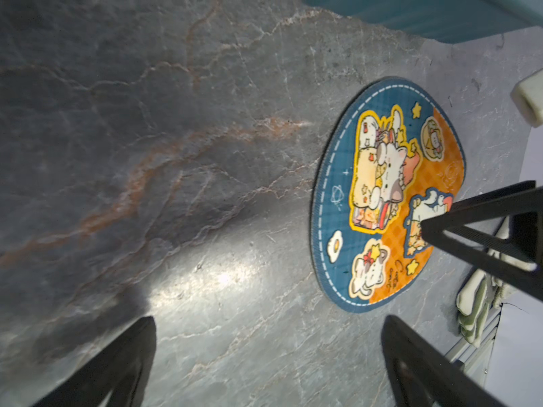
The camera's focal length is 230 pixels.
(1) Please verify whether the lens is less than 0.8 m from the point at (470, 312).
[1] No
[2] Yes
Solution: [2] Yes
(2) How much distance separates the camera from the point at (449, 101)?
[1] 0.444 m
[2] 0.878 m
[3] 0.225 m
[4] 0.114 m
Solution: [3] 0.225 m
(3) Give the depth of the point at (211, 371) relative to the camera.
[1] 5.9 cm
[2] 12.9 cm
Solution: [2] 12.9 cm
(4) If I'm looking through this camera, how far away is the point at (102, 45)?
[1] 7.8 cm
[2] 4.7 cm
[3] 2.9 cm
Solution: [1] 7.8 cm
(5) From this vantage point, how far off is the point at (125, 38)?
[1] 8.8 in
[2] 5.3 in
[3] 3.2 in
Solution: [3] 3.2 in
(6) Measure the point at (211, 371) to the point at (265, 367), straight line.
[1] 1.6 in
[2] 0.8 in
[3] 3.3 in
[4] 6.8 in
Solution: [1] 1.6 in
